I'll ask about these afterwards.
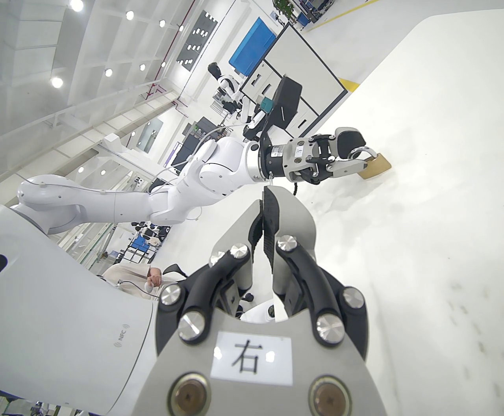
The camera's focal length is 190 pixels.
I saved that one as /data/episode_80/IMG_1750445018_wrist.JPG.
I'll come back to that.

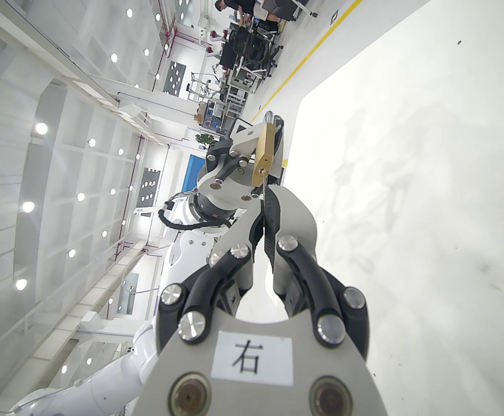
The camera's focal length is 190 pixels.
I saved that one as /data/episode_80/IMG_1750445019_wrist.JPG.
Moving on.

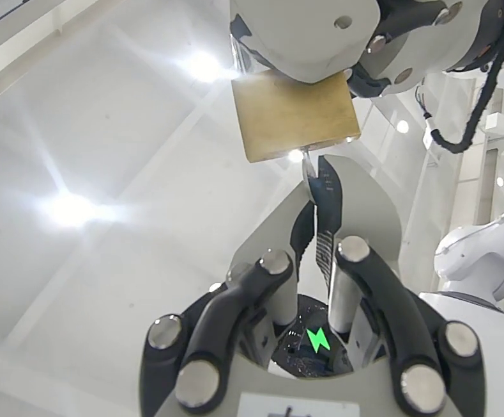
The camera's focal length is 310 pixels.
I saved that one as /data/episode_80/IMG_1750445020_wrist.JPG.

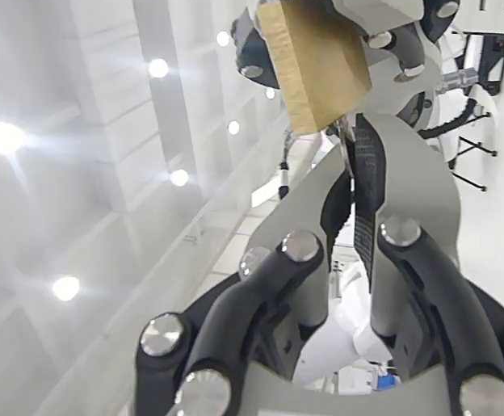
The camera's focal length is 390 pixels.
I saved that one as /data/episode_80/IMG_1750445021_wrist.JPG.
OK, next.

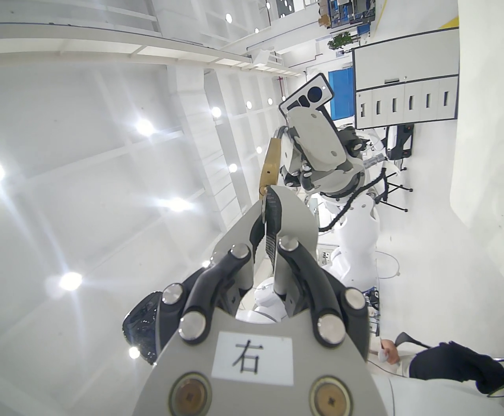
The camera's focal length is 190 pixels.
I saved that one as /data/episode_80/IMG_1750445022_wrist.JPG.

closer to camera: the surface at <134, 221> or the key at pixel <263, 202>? the key at pixel <263, 202>
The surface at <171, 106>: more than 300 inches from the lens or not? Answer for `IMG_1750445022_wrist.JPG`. no
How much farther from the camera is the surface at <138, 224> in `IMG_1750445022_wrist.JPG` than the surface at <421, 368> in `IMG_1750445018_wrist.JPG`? 124.2 inches
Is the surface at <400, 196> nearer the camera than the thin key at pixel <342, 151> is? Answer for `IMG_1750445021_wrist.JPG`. yes
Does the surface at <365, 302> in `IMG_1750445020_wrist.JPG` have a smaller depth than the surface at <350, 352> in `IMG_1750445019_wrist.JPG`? no
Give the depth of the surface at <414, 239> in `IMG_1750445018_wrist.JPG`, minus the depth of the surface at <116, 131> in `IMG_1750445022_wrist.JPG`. -109.7 inches
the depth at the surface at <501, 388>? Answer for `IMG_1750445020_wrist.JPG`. 12.9 inches
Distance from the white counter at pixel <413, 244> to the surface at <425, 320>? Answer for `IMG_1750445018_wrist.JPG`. 3.1 inches
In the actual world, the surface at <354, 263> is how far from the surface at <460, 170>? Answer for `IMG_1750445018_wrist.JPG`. 6.5 inches
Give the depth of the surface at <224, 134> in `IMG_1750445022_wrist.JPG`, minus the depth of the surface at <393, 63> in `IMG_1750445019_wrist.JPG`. 195.2 inches
